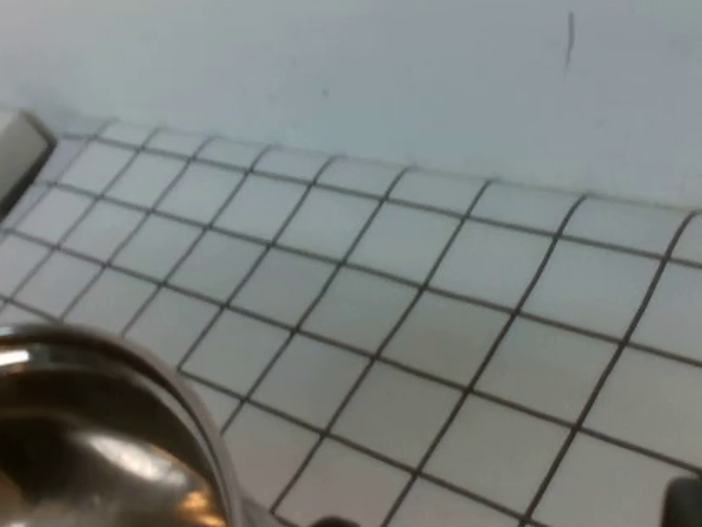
The depth of the point at (405, 448) is 402 mm.
The depth gap between the point at (444, 487) and the farther point at (135, 96) is 214 mm.
A straight line from the point at (32, 114) to the point at (647, 526) would be 513 mm long.
The distance from the camera to the point at (32, 114) is 696 mm.
The point at (316, 202) lies at roughly 528 mm from the camera.
Along the camera's viewing axis, the point at (539, 180) is 460 mm out.
The vector from the point at (316, 202) to the point at (405, 448) has a length of 170 mm.
Measured from the camera, the point at (647, 526) is 341 mm away.
